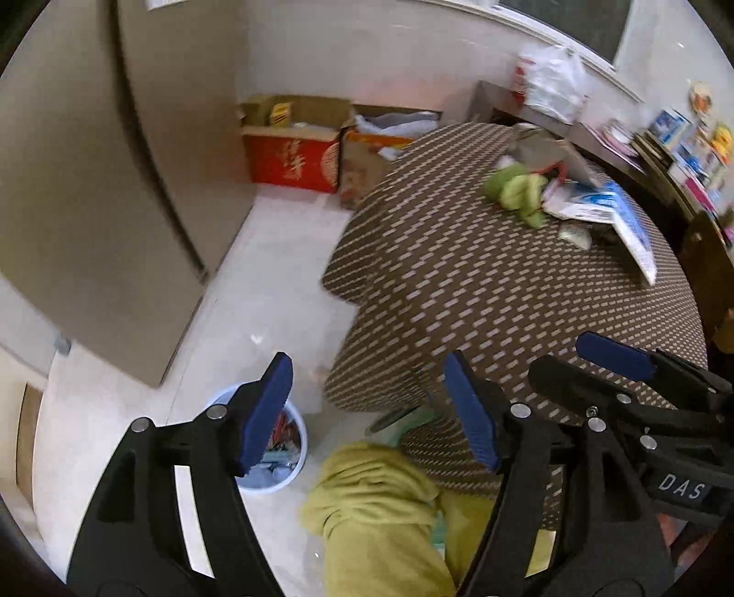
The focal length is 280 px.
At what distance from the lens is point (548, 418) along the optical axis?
142mm

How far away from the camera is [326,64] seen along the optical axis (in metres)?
0.924

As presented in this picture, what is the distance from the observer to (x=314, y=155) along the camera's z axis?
109.1 cm

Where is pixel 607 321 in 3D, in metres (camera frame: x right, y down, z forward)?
(0.219, 0.035, 0.190)

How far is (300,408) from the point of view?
761 mm

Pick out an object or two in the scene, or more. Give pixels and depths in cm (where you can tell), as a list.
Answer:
- cloth [372, 504]: 27.4 cm
- light blue bin [294, 459]
- tablecloth [482, 284]: 19.7 cm
- boxes [294, 157]: 110.2 cm

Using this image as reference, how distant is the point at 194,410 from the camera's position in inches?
27.32

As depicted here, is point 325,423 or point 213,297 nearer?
point 325,423

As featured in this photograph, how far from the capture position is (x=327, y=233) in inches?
44.65

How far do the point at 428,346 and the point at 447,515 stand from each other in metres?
0.291

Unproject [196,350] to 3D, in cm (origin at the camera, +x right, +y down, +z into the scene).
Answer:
(-57.3, 22.2, 80.2)

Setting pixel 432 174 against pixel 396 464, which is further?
pixel 396 464

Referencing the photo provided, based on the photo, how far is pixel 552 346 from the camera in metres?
0.173

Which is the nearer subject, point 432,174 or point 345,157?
point 432,174

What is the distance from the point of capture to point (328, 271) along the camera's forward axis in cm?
40.4

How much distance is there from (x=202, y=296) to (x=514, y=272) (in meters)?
1.011

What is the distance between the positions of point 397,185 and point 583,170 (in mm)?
215

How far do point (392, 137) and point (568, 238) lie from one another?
85.5 cm
